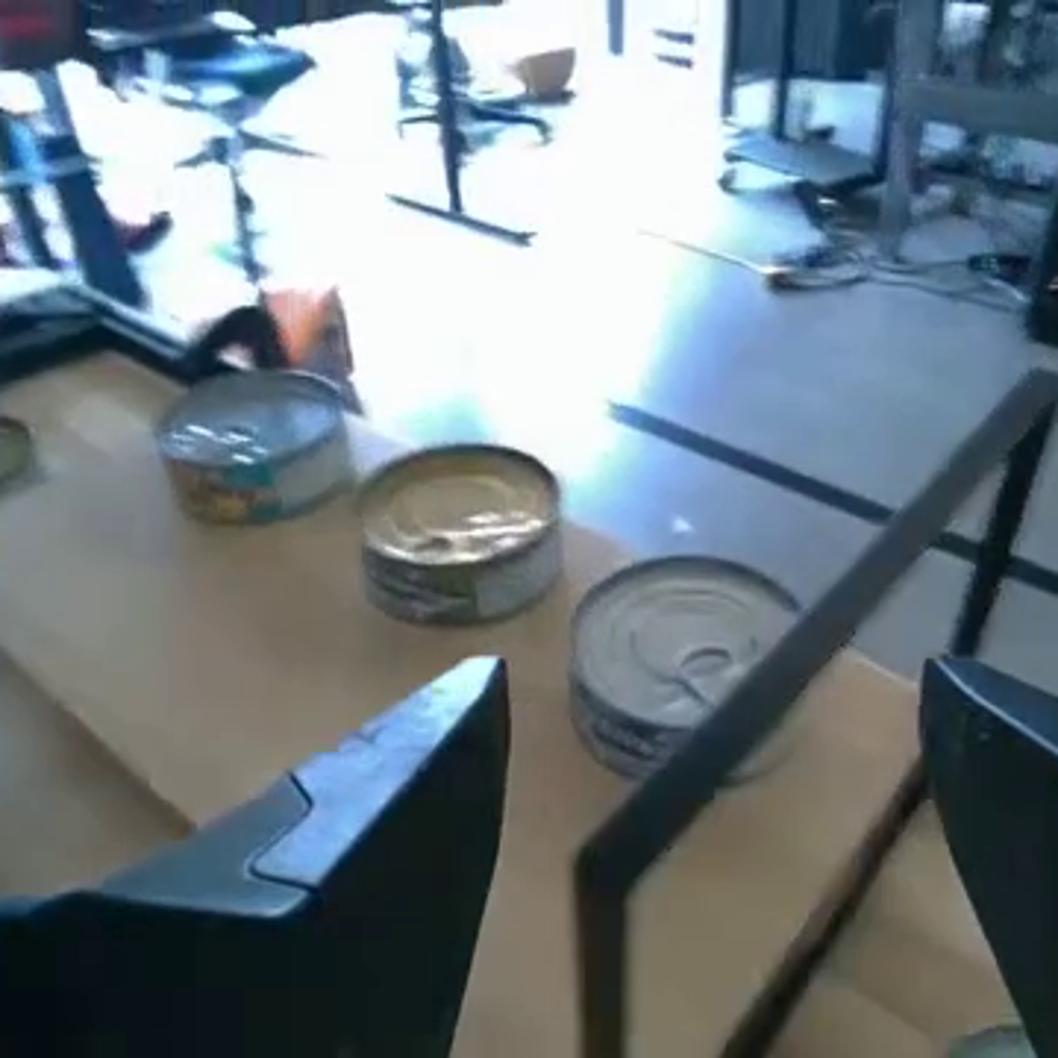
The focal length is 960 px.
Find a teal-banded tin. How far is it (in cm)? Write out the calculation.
Position in the image: (251, 436)
Endpoints: (164, 460), (345, 434)
Size in the image = sqrt((345 - 164)^2 + (460 - 434)^2) = 183 px
Physical size: about 7.7 cm
Depth = focal length * physical size / size in the image = 960 * 7.7 / 183 = 40.4 cm
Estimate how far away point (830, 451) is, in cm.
217.7
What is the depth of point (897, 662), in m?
1.628
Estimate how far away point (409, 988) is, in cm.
7.3
